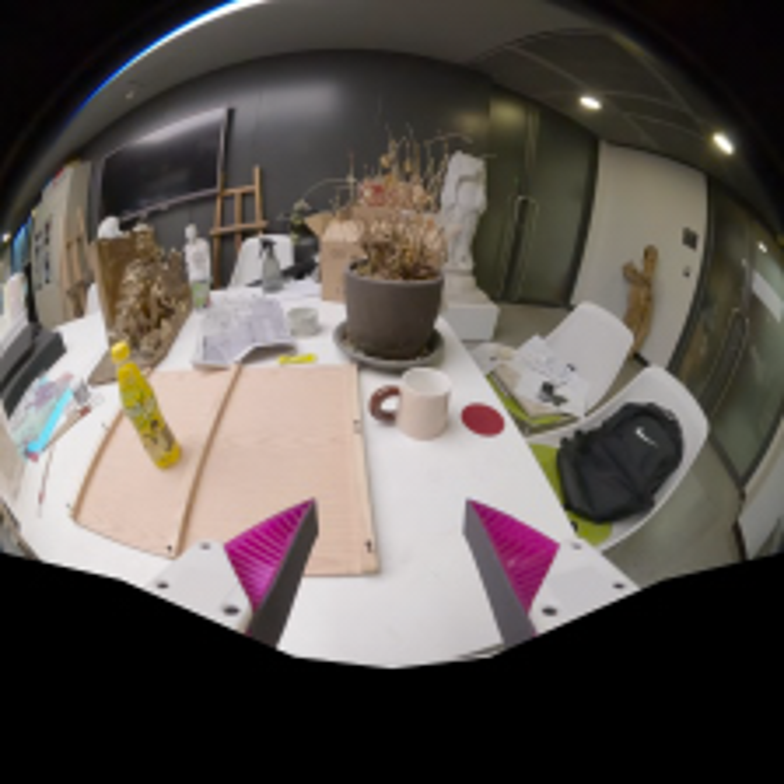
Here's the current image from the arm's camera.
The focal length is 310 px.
If a depth image from this camera shows near things brighter, would the bottle at column 138, row 397 appear darker than the white cup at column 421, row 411? Return JSON.
=> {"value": "no"}
If this photo were rotated 90 degrees counterclockwise, would the white cup be above or below the bottle at column 138, row 397? Return JSON.
=> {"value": "above"}
Which should a helper touch first if told to work through the objects from left to right in this photo, the bottle at column 138, row 397 or the white cup? Return JSON.
=> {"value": "the bottle"}
